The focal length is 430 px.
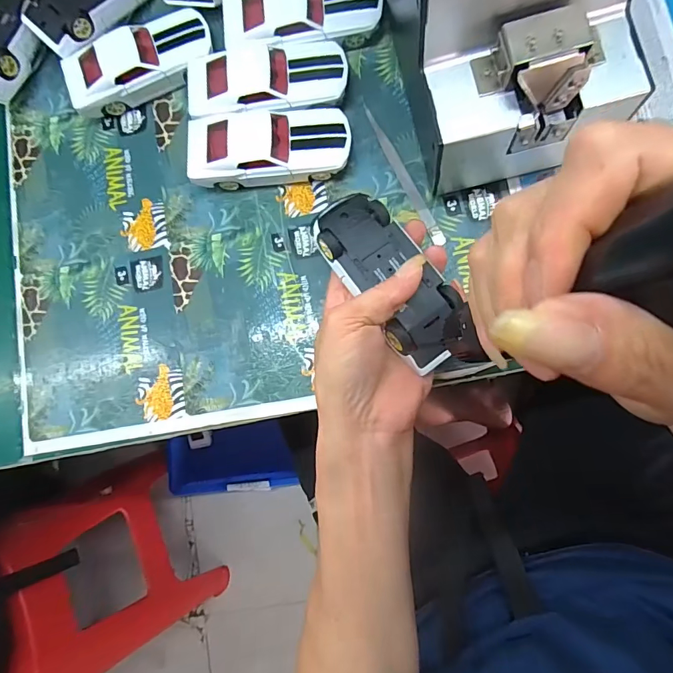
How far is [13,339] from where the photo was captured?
0.378 metres

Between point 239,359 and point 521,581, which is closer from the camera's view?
point 239,359

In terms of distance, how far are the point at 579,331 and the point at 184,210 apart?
34.3 centimetres

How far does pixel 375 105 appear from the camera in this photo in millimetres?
347

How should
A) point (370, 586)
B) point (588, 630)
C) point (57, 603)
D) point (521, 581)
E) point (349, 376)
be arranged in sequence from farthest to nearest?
1. point (57, 603)
2. point (521, 581)
3. point (588, 630)
4. point (370, 586)
5. point (349, 376)

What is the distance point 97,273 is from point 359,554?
307 mm

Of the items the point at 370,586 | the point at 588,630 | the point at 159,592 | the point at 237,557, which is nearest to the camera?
the point at 370,586

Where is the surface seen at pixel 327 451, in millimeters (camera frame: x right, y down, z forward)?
(-5, 70, 267)

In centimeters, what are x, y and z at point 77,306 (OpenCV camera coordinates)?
(-22.2, -2.6, 37.5)

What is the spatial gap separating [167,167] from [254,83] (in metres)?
0.105

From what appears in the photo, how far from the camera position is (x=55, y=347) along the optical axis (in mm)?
374

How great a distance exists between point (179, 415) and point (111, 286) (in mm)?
125

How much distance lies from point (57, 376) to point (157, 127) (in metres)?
0.231

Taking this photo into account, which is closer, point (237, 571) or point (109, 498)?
point (109, 498)

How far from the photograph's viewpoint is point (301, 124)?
332mm

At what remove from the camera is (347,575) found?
27.8 cm

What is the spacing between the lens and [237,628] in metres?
1.079

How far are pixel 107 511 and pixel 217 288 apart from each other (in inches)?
27.80

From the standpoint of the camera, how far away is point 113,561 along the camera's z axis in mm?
1213

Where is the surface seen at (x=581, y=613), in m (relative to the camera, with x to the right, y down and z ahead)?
(0.211, 0.238, 0.377)

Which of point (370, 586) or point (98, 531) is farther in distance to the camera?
point (98, 531)

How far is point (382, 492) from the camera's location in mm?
270

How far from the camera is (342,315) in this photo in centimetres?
25.6
